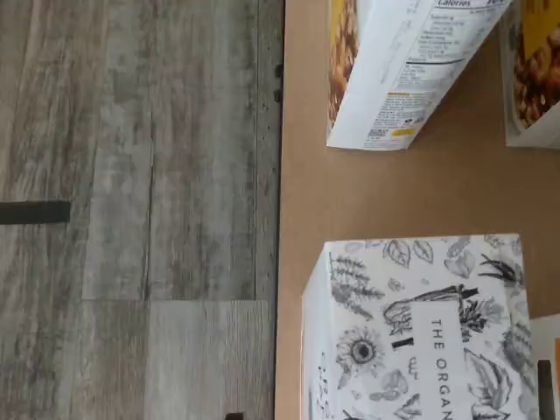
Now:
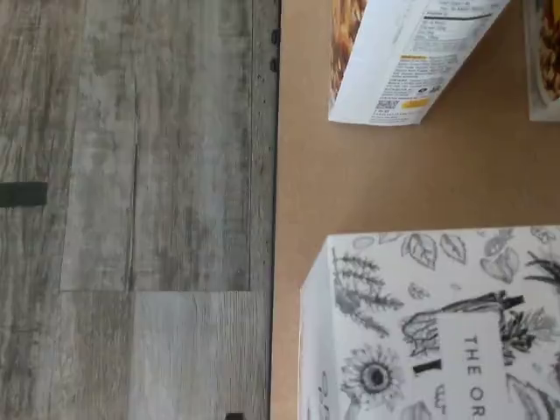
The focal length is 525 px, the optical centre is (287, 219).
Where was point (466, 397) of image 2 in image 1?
[433, 366]
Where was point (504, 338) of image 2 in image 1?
[462, 320]
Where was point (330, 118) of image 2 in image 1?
[328, 144]
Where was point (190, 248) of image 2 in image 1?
[200, 261]
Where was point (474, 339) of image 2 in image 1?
[439, 322]
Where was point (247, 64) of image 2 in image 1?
[253, 94]
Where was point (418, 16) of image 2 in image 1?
[401, 61]
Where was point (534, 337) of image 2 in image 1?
[486, 320]
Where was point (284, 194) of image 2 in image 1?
[287, 212]
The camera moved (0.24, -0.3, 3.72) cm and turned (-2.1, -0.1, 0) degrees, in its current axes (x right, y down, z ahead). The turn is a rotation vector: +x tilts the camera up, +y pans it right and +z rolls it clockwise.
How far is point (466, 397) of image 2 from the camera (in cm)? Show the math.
Match in image 1: (433, 366)
Lens distortion: small
With the camera's turn undone = (433, 366) rotated by (2.1, 0.1, 0) degrees = (433, 346)
Shift in y = 346 - 397 = -51 px
Pixels from centre = 346 - 219 = 127 px
Depth = (focal length * move down - pixels from centre * move ahead) / shift = (525 * (-0.3) - 127 * 3.72) / (-51) = (-157.5 - 472.44) / (-51) = -629.94 / (-51) = 12.4 cm
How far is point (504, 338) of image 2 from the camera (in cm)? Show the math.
Match in image 1: (462, 320)
Lens distortion: small
With the camera's turn undone = (462, 320) rotated by (2.1, 0.1, 0) degrees = (462, 300)
Shift in x = 462 - 504 = -42 px
Pixels from centre = 462 - 287 = 175 px
Depth = (focal length * move right - pixels from centre * move ahead) / shift = (525 * 0.24 - 175 * 3.72) / (-42) = (126 - 651) / (-42) = -525 / (-42) = 12.5 cm
